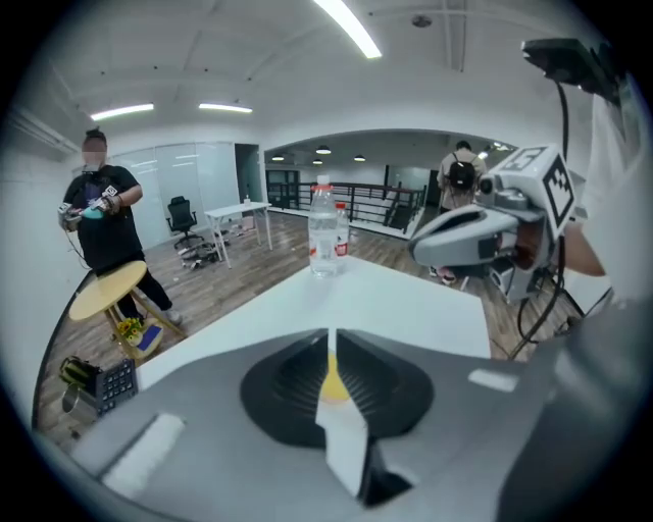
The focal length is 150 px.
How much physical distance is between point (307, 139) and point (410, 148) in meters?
3.647

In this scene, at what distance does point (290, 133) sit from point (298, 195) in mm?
1867

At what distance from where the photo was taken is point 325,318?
347 mm

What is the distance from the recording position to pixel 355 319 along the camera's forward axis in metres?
0.344

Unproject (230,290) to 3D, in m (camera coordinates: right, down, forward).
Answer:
(-1.054, 0.382, 1.491)

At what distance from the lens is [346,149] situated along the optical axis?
172.25 inches

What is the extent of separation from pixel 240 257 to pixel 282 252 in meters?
0.656

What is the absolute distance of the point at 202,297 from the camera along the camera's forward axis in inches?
52.91

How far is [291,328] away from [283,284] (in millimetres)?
167

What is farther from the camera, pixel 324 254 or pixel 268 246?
pixel 268 246

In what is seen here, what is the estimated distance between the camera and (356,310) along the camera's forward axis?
0.369 metres

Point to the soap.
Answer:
(334, 379)

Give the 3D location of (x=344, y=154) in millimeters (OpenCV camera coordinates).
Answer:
(582, -3320, 4485)

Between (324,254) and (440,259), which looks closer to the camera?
(440,259)

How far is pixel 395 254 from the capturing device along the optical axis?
2.343m

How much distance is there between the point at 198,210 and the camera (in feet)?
11.008

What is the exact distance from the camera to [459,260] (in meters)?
0.112

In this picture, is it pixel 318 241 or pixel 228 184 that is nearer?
pixel 318 241
